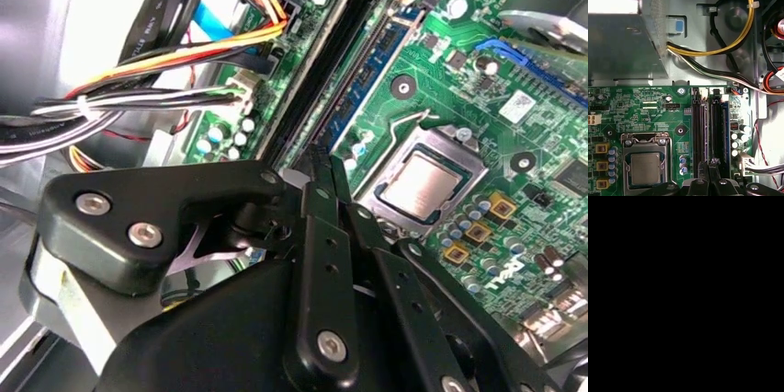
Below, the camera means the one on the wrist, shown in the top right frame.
the CPU socket seen at column 645, row 167 range from camera (inches) = 7.4
camera range to pixel column 590, row 19 (inches) = 2.4
3D dist the CPU socket seen at column 645, row 167 to pixel column 676, row 131 (inches) = 1.9
d(pixel column 688, row 151, pixel column 590, row 19) (inches) = 6.5
Distance (pixel column 747, row 83, pixel column 628, row 194) (inches) = 6.8
pixel column 676, row 131 distance from lens (inches) = 7.7
